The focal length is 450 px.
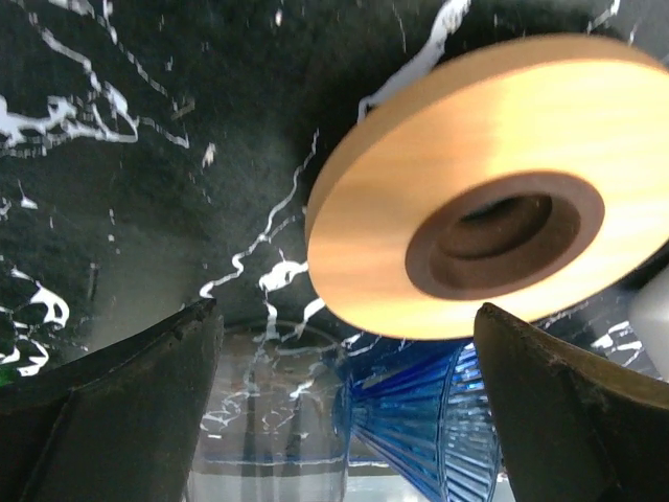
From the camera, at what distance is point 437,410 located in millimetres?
216

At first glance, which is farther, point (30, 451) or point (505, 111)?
point (505, 111)

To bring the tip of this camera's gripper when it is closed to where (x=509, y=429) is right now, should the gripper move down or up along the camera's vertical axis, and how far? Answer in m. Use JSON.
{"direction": "down", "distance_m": 0.026}

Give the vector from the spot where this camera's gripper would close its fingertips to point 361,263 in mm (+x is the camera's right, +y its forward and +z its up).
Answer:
(4, -14, 16)

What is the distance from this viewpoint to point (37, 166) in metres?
0.127

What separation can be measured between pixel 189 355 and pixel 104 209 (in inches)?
2.21

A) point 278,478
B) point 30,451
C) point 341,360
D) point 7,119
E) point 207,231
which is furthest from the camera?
point 341,360

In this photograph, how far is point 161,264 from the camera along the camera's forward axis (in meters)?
0.166

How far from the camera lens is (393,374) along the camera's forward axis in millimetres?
254

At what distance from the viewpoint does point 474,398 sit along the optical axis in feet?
0.720

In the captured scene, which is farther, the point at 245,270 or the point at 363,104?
the point at 245,270

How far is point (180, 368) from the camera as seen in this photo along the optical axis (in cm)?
11.4

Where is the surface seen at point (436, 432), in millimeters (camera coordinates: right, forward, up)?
(49, 211, -86)

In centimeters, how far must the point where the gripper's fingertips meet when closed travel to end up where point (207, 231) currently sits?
5.4

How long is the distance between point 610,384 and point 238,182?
0.109 m

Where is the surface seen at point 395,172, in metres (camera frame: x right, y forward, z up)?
(0.015, 0.109, 0.019)

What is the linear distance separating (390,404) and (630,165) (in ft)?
0.582

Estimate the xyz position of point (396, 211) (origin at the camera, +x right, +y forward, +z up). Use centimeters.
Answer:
(1.7, 11.9, 1.0)

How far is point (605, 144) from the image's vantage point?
10.9cm

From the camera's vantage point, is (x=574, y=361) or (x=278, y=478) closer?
(x=574, y=361)

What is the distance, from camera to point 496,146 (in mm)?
106

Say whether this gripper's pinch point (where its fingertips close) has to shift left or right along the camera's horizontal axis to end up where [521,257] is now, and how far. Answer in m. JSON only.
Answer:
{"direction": "right", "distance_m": 0.060}

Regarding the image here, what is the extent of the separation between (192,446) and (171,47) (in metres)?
0.101

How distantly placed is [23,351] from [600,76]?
0.775 ft

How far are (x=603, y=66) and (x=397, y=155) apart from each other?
0.047m

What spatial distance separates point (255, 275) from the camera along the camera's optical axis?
17.8cm

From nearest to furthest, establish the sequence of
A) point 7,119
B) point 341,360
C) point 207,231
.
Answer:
point 7,119
point 207,231
point 341,360
